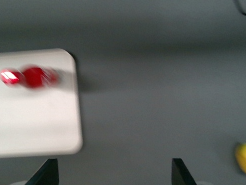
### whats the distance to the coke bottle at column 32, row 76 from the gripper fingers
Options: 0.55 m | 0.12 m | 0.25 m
0.25 m

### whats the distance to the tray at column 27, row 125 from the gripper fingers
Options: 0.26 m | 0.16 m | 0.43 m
0.43 m

